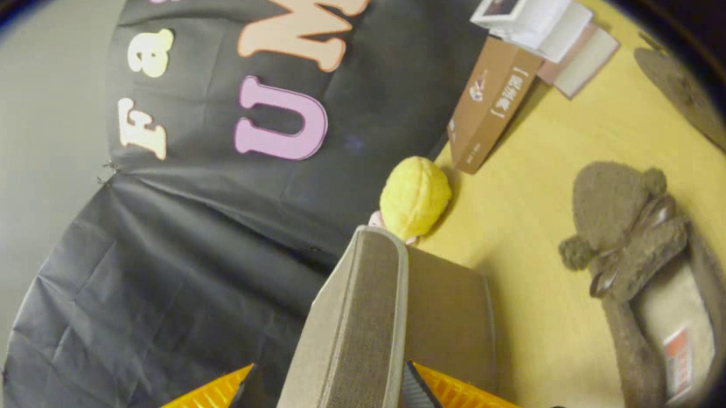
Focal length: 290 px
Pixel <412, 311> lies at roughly 22.6 centimetres from the camera.
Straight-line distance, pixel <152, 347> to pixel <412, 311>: 91.0 centimetres.
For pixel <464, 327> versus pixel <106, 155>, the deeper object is pixel <106, 155>.
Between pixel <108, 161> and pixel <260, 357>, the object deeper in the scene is pixel <108, 161>.
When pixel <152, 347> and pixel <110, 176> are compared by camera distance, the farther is pixel <110, 176>.
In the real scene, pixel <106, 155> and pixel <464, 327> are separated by 160.6 centimetres, point to point.
